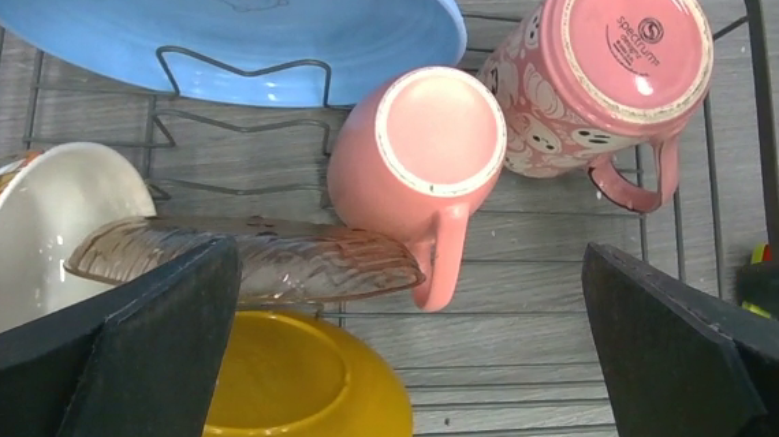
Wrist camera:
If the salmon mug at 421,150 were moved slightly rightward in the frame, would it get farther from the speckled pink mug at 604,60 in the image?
no
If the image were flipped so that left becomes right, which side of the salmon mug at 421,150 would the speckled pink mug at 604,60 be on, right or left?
left
